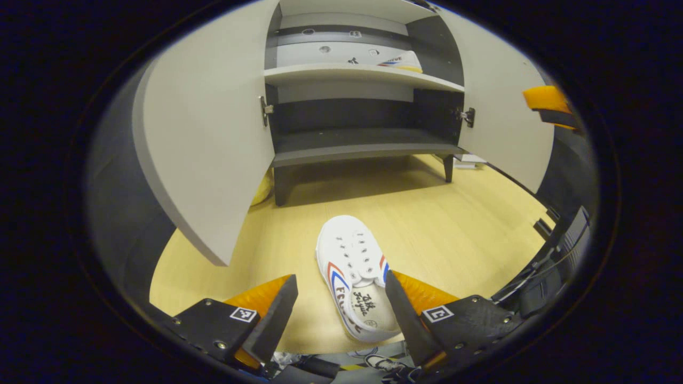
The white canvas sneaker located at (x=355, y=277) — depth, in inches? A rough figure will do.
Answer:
8 in
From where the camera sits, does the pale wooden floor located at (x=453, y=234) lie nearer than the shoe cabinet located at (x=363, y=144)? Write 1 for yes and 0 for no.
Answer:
1
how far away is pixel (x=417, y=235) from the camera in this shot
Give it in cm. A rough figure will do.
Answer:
28 cm
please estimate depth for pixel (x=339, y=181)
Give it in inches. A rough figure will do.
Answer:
18 in
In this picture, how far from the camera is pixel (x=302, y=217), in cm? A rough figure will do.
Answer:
34 cm
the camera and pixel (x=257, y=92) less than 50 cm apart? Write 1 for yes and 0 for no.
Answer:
1
